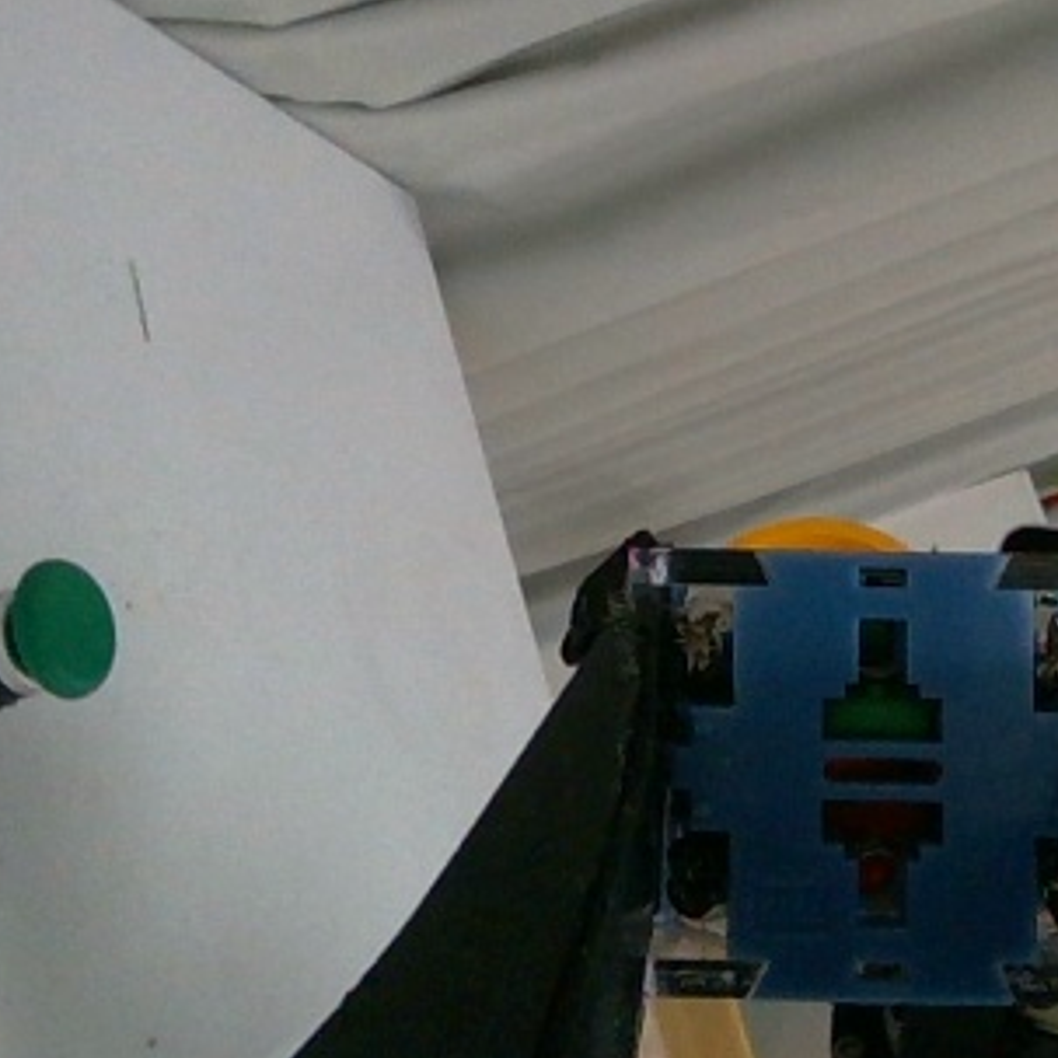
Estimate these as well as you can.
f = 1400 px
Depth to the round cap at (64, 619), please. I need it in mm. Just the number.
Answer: 375
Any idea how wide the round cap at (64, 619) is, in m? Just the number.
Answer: 0.030
